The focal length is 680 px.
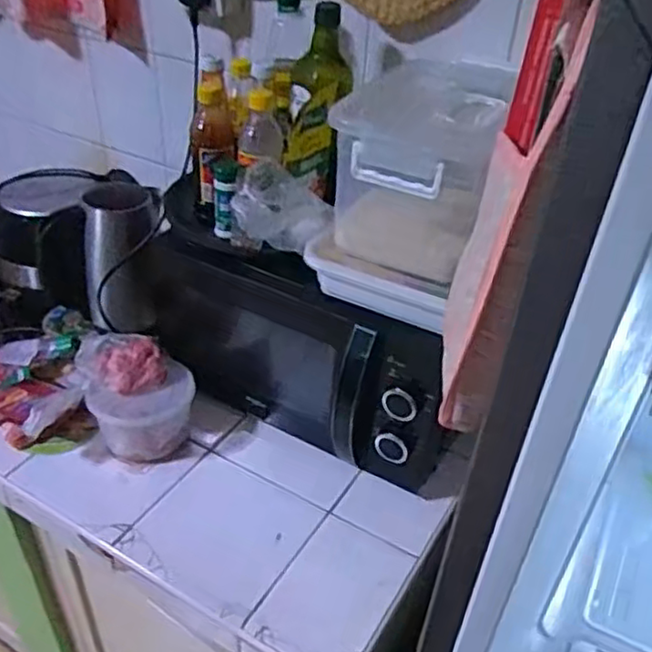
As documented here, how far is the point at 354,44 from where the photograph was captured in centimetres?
97.7

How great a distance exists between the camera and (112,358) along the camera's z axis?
93.5cm

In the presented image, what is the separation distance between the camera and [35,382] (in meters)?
0.966

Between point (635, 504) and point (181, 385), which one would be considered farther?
point (181, 385)

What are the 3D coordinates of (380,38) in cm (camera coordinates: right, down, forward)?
(7.5, -40.1, 97.3)

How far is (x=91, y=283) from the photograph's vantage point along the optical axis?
3.669ft

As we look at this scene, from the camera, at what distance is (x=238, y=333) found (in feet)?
3.679

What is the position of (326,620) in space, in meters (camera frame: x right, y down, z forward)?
(0.000, 0.343, 0.769)

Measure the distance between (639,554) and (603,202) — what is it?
456mm

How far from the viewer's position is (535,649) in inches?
19.97

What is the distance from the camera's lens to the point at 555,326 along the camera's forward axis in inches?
11.73

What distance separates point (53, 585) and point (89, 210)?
2.122 feet

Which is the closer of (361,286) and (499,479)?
(499,479)

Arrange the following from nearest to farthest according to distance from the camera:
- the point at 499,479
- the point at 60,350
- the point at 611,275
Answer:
the point at 611,275
the point at 499,479
the point at 60,350

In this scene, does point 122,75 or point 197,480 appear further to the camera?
point 122,75

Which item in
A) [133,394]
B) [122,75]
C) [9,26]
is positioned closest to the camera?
[133,394]

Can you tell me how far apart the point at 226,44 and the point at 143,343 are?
491 millimetres

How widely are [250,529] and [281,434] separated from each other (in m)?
0.188

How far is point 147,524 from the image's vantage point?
868mm

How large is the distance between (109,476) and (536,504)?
0.715 metres

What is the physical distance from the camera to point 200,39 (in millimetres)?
1057

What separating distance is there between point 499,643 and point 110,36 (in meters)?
1.130

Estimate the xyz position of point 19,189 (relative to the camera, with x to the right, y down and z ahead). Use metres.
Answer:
(-0.594, -0.263, 1.301)
